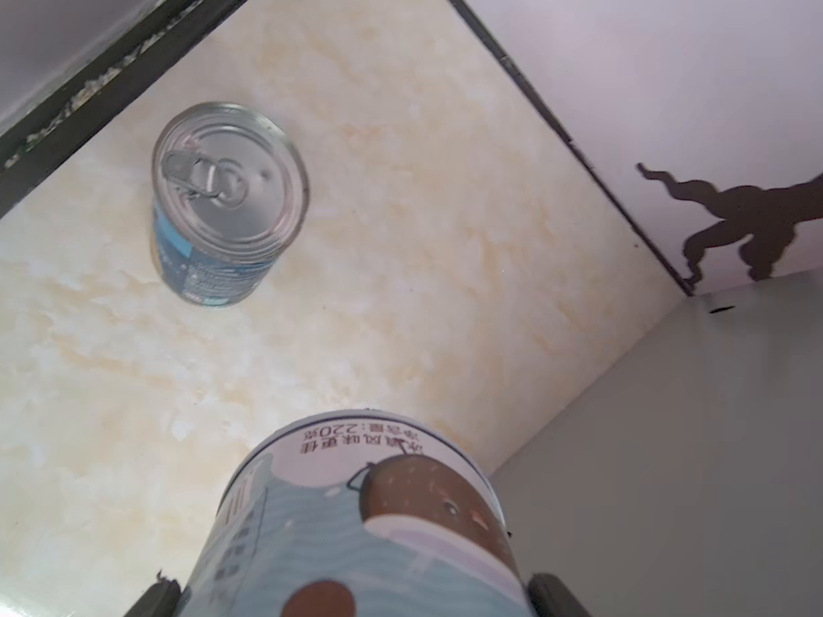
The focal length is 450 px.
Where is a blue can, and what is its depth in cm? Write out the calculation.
Pixel: (228, 172)
Opposite edges: (155, 204), (307, 204)
Size in pixels = 307 − 155 = 152 px
True size ≈ 8.2 cm
Distance = focal length × true size ÷ size in pixels = 450 × 8.2 ÷ 152 = 24.3 cm
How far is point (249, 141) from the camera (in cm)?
25.4
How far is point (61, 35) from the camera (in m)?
0.341
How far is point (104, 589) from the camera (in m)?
0.290
